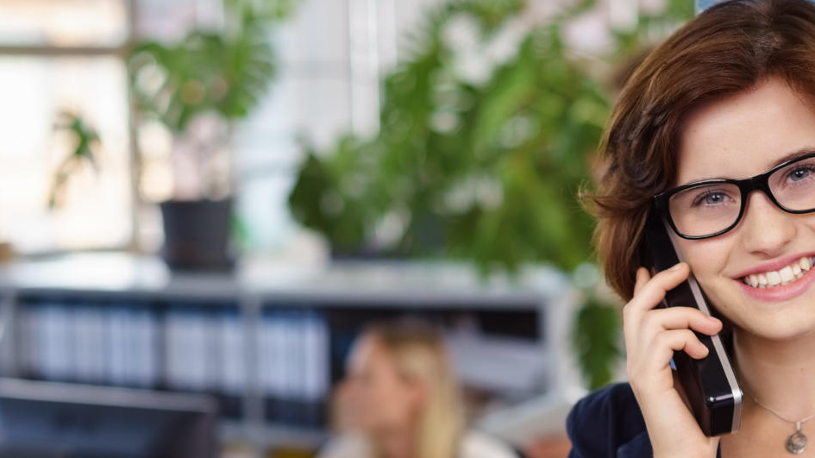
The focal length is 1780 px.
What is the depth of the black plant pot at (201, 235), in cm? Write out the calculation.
Opposite edges: (197, 198), (197, 272)
True span ~ 20.2 cm
Span in pixels = 272 - 198 = 74 px
Depth = focal length * true span / span in pixels = 1780 * 20.2 / 74 = 485.9 cm
